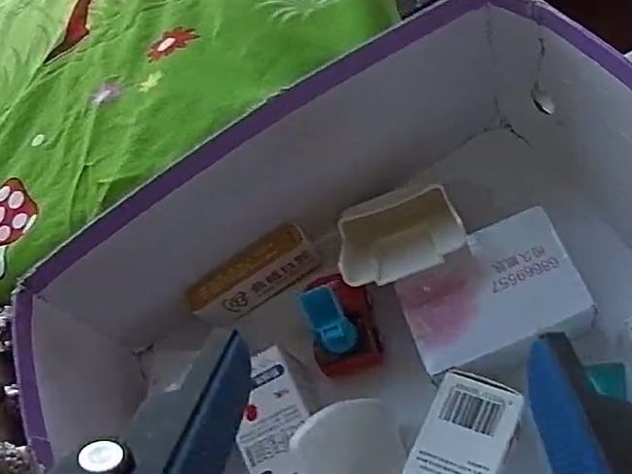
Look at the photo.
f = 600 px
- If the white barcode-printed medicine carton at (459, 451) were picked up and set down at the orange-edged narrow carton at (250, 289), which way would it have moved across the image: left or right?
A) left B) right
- A
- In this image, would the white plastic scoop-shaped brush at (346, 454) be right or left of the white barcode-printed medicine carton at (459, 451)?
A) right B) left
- B
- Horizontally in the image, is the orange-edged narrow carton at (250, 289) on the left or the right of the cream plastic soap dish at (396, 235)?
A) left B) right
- A
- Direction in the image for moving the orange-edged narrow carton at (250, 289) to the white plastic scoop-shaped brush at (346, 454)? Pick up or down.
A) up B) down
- B
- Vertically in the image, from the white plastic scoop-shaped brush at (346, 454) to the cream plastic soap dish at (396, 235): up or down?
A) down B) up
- B
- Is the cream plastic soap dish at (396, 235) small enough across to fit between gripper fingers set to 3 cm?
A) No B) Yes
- A
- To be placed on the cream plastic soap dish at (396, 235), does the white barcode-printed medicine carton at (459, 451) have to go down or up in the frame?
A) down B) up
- B
